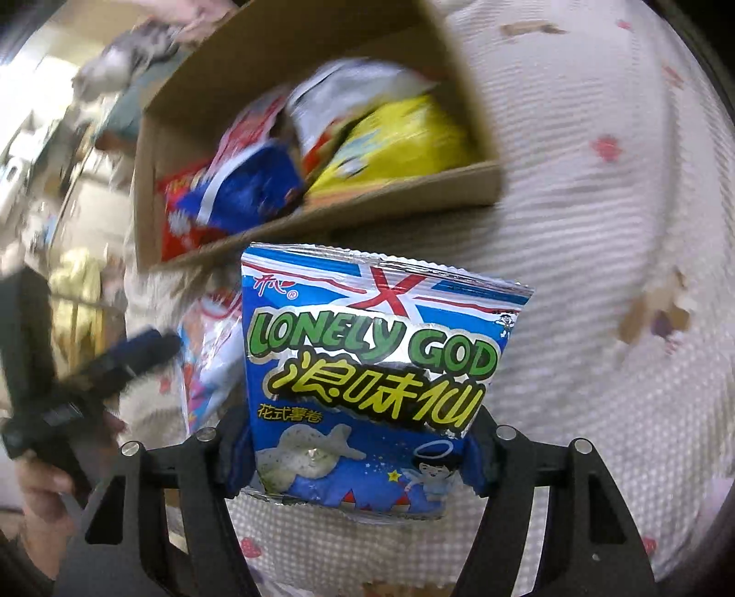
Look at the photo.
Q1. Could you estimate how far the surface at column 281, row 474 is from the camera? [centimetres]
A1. 8.3 cm

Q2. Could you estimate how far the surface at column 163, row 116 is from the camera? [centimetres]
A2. 19.9 cm

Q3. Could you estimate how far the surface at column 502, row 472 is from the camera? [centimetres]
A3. 6.1 cm

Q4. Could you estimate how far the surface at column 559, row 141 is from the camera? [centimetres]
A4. 12.9 cm

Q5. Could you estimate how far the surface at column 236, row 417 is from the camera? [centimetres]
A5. 8.7 cm

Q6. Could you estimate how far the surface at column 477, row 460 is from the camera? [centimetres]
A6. 6.9 cm

